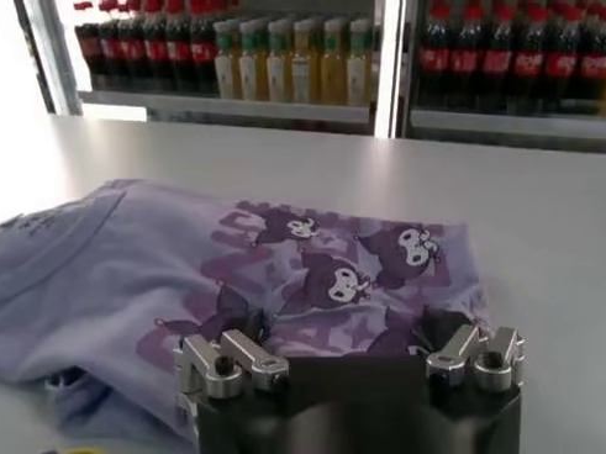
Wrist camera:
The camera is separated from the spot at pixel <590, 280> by 27.7 centimetres.
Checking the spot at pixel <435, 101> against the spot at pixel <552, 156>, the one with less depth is the spot at pixel <552, 156>.
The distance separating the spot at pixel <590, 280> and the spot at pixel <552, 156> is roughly 27.3 centimetres.
